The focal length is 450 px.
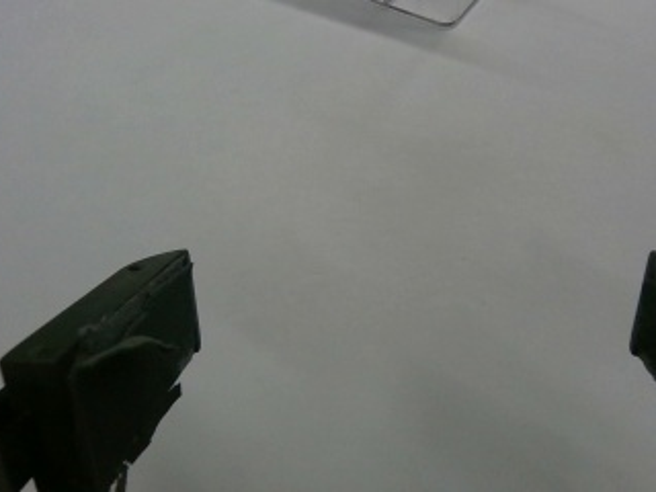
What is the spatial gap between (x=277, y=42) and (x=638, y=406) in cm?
24.4

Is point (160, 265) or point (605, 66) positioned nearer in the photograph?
point (160, 265)

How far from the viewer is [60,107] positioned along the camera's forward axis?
0.833ft

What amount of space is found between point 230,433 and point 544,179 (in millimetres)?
162

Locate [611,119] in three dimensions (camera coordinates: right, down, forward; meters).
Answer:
(0.133, -0.059, 0.196)

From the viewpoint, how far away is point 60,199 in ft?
0.729

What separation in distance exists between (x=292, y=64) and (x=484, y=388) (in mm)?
190

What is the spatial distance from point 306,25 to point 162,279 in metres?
0.222

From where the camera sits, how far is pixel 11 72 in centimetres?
27.4

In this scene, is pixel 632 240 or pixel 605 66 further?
pixel 605 66

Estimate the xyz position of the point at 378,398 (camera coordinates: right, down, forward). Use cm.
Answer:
(1.8, 5.4, 15.6)

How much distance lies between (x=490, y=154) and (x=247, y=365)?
13.8 centimetres

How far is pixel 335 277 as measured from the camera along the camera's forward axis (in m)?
0.181

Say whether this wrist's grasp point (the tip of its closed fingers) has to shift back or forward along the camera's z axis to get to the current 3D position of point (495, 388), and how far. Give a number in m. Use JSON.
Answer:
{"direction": "forward", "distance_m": 0.040}

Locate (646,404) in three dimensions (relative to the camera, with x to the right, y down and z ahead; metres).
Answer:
(0.108, 0.054, 0.140)

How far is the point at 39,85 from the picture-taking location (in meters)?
0.265

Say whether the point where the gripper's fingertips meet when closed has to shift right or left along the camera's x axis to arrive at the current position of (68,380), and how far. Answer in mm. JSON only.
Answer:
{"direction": "left", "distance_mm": 52}

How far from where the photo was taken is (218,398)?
0.166 m

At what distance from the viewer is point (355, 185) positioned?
0.658 ft

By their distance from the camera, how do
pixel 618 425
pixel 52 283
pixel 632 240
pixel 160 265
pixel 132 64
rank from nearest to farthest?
pixel 160 265, pixel 618 425, pixel 632 240, pixel 52 283, pixel 132 64

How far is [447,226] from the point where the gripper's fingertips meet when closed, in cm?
8.0

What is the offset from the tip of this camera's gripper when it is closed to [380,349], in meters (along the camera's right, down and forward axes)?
(0.000, 0.032, 0.053)

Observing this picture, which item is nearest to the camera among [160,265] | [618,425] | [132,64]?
[160,265]

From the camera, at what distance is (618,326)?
0.504 feet

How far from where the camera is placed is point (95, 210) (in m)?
0.216

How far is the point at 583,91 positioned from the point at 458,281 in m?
0.121
